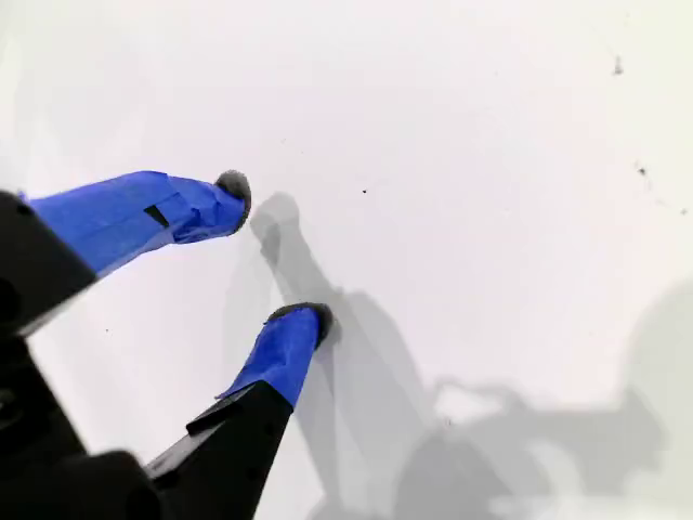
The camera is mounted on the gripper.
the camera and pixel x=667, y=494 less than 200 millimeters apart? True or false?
true
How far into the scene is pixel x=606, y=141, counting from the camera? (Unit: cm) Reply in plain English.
Seen from the camera, pixel x=606, y=141 lies at a depth of 10.2 centimeters.
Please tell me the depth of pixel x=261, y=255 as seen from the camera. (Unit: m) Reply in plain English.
Pixel x=261, y=255 is at a depth of 0.162 meters.
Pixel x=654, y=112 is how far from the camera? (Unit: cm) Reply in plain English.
Pixel x=654, y=112 has a depth from the camera of 9.6 centimeters.
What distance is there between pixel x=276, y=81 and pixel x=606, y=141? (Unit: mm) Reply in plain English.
The distance from pixel x=276, y=81 to pixel x=606, y=141 is 96 millimeters.
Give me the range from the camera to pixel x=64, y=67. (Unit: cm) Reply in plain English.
Pixel x=64, y=67 lies at roughly 22.6 centimeters from the camera.
